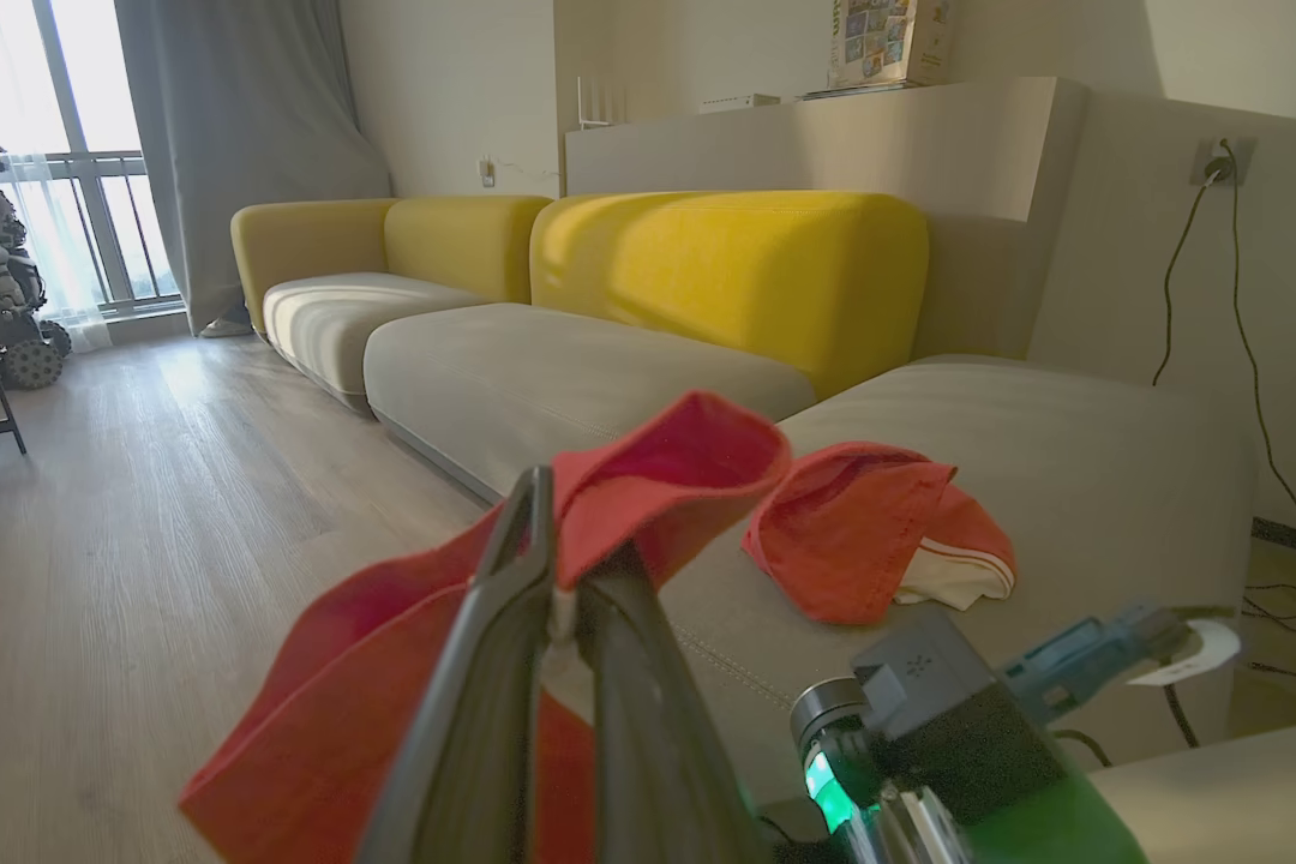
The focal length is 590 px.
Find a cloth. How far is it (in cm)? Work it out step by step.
Pixel: (865, 538)
Opposite edges: (860, 441), (886, 606)
Size in pixels = √((886 − 860)² + (606 − 441)²) = 167 px
Physical size ≈ 13.2 cm
Depth = focal length × physical size ÷ size in pixels = 590 × 13.2 ÷ 167 = 46.6 cm
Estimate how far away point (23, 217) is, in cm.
272.1
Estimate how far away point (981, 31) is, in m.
1.25
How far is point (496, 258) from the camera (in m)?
2.04
